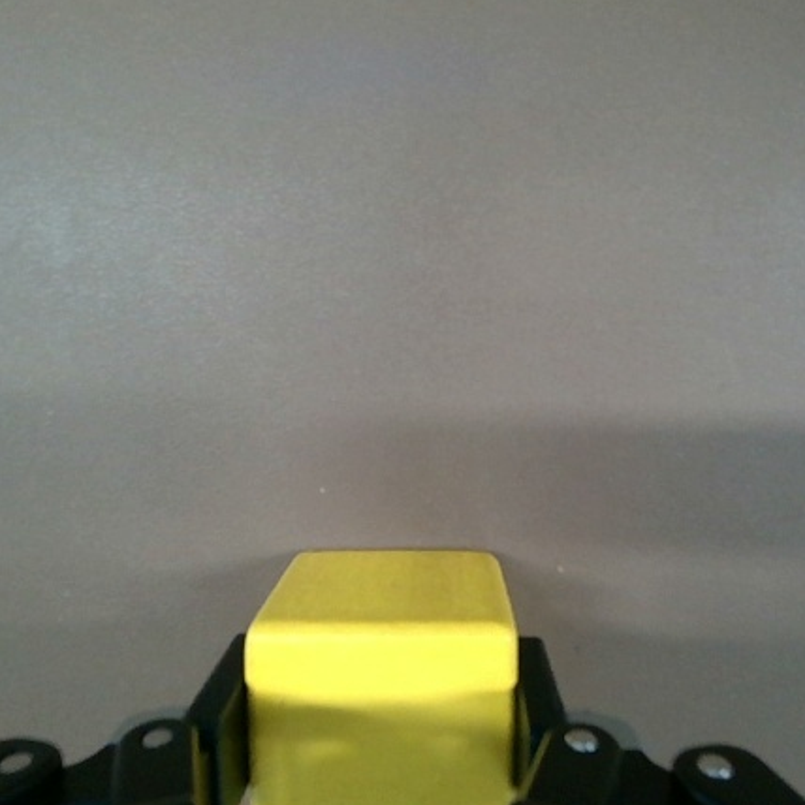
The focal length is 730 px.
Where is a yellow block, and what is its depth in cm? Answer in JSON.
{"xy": [380, 683], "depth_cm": 13.6}
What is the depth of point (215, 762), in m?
0.124
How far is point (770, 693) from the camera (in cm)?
18.0
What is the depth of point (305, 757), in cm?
13.7
